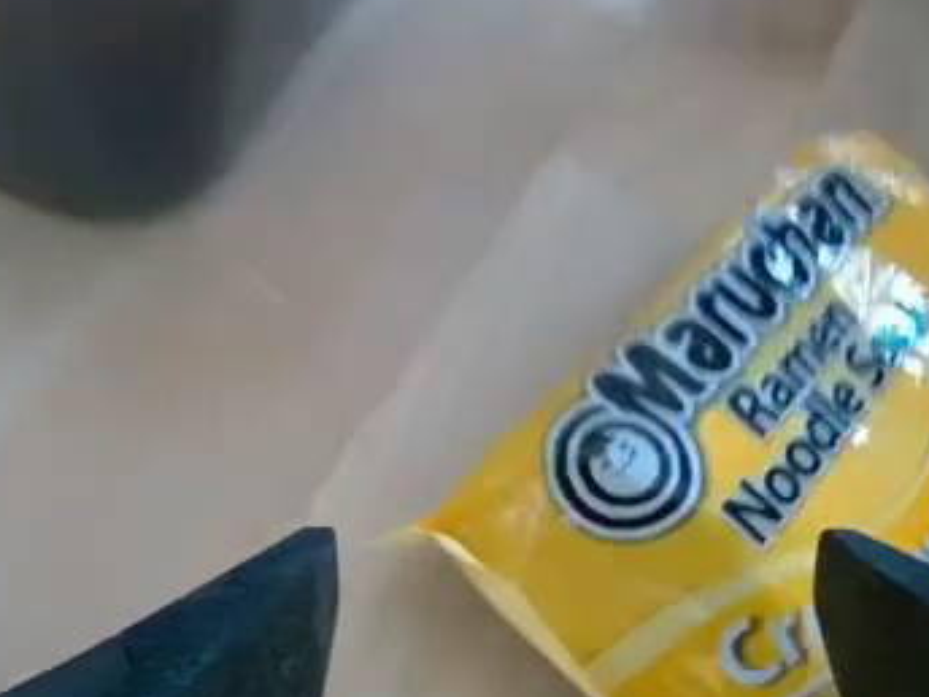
To face the grey bin at (25, 36) head-on, the hand should translate 3.0 inches left and 2.5 inches up.
Measured from the fingertips, the yellow packet at (806, 479) is 2.0 inches away.
For the fingertips to be even with the grey bin at (25, 36), the arm must advance 1.3 inches.
